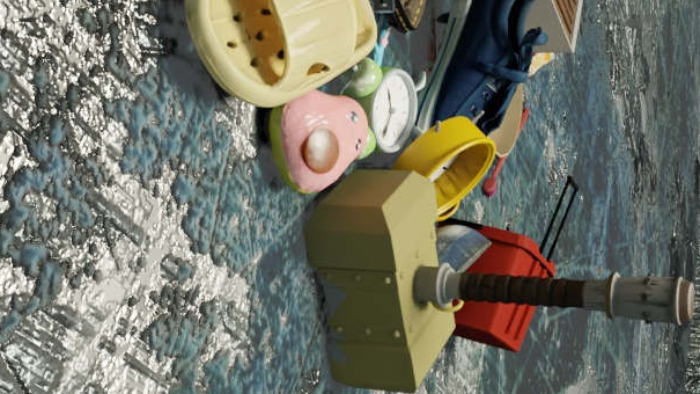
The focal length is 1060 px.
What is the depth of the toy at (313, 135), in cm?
89.8
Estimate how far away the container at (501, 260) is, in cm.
122.7
